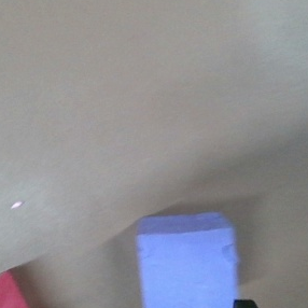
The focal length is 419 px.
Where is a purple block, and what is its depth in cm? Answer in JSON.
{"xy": [184, 270], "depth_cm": 26.4}
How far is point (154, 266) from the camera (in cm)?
26.5
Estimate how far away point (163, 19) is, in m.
0.316
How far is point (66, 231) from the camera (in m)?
0.325
